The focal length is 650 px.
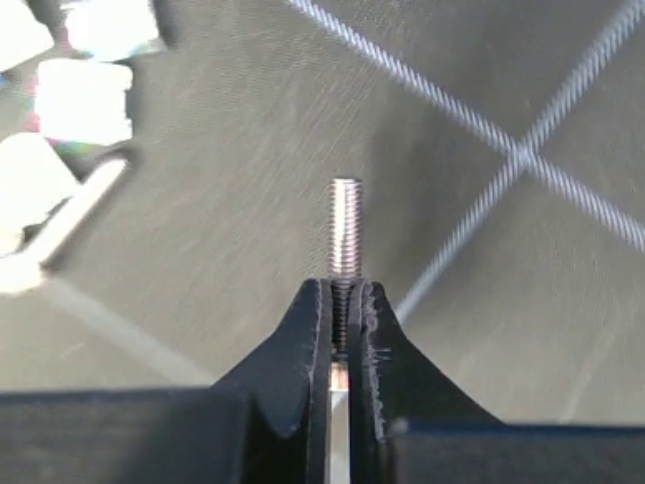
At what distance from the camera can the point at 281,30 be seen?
0.529ft

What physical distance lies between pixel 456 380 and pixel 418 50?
3.60 inches

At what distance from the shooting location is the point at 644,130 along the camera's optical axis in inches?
6.02

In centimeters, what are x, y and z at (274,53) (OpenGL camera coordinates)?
(-1.2, 4.8, -16.3)

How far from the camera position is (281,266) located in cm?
18.2

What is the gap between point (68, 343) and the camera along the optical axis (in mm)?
203

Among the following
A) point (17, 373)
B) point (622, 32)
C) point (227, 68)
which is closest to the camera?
point (622, 32)

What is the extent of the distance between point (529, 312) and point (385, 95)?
0.229 feet

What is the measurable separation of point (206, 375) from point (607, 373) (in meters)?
0.12

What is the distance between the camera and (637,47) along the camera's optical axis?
0.483ft

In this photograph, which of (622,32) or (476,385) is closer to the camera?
(622,32)

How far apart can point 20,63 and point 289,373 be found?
0.438 ft

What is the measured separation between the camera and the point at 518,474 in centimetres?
3.1

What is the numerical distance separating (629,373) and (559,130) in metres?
0.07

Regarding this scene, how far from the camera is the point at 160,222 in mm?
185

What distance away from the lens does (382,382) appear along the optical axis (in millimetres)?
85

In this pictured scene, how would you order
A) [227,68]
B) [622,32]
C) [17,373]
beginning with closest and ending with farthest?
[622,32] < [227,68] < [17,373]

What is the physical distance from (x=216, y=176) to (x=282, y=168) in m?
0.02

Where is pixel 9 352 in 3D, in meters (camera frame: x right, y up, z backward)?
(-0.098, -0.034, -0.209)

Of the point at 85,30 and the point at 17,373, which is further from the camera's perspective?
the point at 17,373

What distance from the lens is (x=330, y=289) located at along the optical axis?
13.3cm

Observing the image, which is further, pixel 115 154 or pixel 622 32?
pixel 115 154

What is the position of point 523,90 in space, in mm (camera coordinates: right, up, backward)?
(49, 37, -155)
